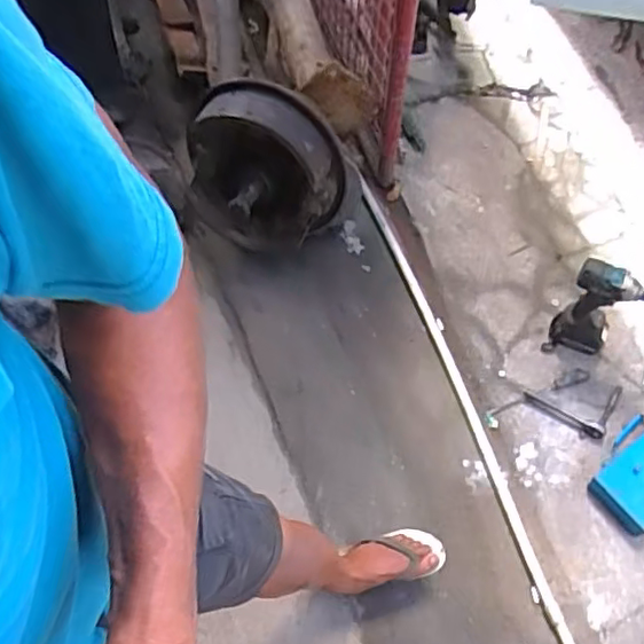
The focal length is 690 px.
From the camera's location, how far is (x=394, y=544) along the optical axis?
1214 mm

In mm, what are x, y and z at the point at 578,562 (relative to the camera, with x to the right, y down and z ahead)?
(517, 480, 1280)

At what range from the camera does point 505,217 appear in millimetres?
1687

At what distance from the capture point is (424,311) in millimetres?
1578

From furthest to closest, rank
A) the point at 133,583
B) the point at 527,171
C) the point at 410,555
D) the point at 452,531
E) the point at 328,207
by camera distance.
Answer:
the point at 527,171
the point at 328,207
the point at 452,531
the point at 410,555
the point at 133,583

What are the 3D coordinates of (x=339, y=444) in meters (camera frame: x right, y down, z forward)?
(0.045, 0.262, 1.430)

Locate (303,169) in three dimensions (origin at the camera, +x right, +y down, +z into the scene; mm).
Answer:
(-24, -276, 1399)

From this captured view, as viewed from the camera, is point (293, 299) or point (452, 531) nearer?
point (452, 531)

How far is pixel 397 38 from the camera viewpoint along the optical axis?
1439 mm

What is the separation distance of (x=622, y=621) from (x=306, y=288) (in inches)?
37.68

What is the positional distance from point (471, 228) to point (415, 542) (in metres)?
0.79

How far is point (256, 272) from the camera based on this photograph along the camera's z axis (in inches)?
62.84

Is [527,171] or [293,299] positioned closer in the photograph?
[293,299]

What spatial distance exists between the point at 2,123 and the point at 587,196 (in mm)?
1665

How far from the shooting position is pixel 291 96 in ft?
4.62

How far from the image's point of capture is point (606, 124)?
1785 mm

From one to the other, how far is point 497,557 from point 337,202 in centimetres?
81.2

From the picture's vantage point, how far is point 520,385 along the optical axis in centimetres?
147.8

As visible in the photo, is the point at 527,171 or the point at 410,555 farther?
the point at 527,171

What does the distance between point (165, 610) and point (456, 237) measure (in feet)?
4.68

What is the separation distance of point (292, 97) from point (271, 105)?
62mm

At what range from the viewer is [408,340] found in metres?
1.53

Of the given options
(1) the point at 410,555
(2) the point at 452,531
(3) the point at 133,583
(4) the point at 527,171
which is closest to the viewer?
(3) the point at 133,583
